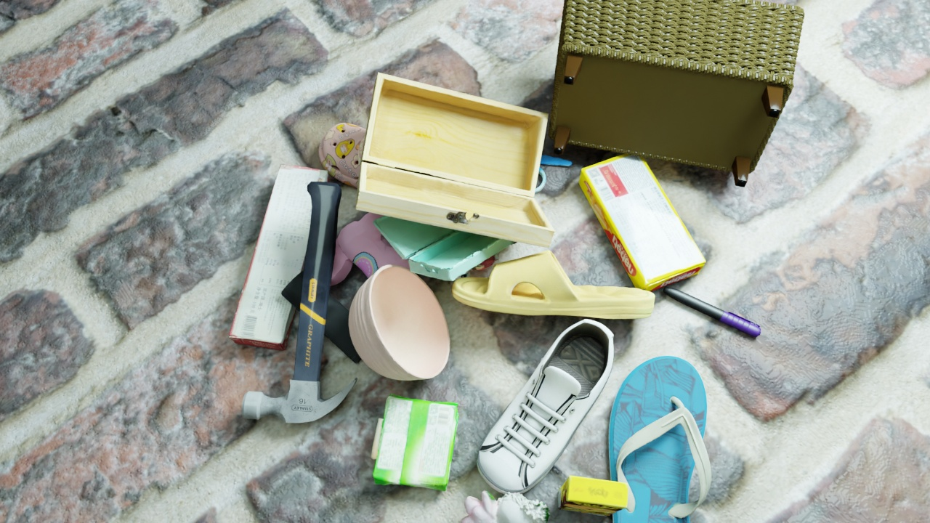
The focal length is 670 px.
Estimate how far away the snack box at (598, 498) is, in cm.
73.8
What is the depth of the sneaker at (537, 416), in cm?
81.1
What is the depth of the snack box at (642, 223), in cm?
93.7
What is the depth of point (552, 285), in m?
0.83
